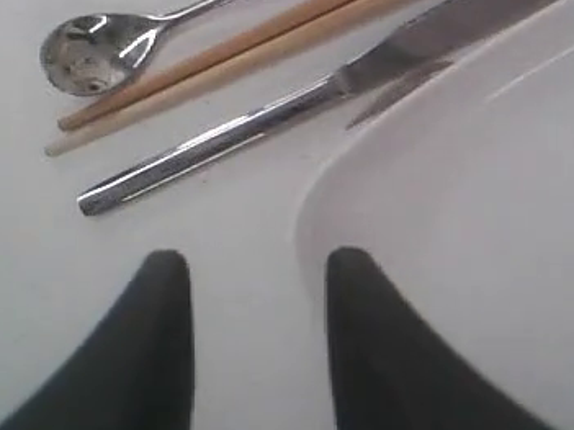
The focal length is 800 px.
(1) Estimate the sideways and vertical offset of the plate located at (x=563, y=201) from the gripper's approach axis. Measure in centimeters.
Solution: right by 12.0 / down by 5.3
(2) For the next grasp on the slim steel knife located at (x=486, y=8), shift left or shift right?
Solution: right
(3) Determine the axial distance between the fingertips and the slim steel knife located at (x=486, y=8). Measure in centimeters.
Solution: 20.5
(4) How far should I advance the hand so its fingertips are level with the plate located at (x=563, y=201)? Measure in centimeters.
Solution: 17.7
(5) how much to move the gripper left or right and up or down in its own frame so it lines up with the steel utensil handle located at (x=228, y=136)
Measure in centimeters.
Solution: left by 0.7 / down by 3.2
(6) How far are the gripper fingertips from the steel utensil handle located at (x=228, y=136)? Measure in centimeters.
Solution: 19.4
